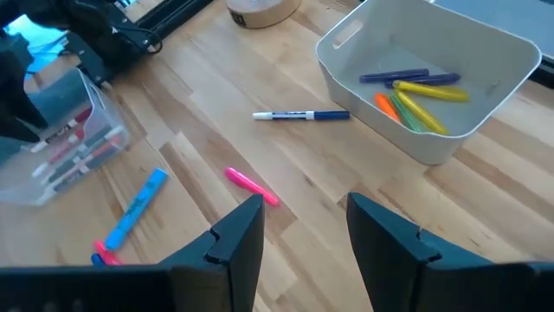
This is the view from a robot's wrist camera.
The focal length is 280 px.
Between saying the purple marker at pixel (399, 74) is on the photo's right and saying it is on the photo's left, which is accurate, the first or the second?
the first
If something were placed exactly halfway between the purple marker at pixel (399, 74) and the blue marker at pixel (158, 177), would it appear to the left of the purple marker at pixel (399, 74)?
yes
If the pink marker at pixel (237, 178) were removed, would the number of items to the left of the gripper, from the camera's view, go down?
yes
